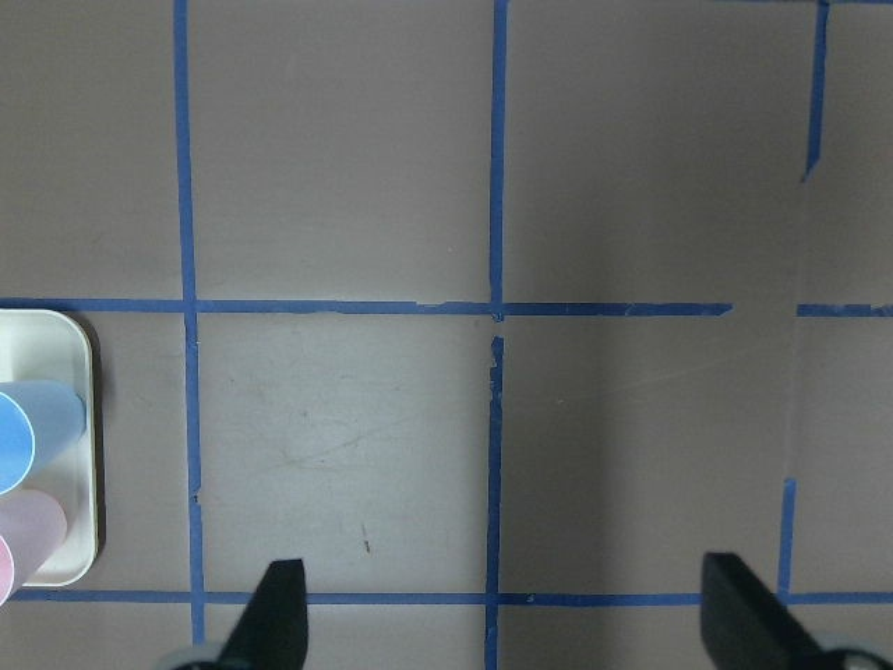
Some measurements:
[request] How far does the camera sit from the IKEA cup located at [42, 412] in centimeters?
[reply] 45.2 cm
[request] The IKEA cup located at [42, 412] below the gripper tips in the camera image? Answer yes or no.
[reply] no
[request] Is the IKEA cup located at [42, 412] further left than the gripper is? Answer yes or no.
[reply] yes
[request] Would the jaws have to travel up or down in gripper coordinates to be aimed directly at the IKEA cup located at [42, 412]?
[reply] down
